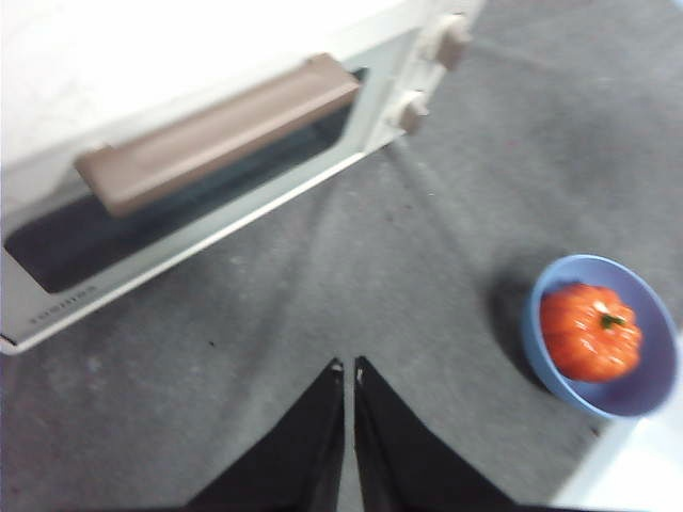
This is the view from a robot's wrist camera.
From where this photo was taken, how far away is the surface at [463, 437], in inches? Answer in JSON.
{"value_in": 15.4}
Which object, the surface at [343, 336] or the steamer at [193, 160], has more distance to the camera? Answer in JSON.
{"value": "surface at [343, 336]"}
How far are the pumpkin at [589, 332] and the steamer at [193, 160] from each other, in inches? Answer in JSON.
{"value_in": 13.2}
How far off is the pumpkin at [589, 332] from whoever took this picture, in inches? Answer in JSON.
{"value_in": 15.5}
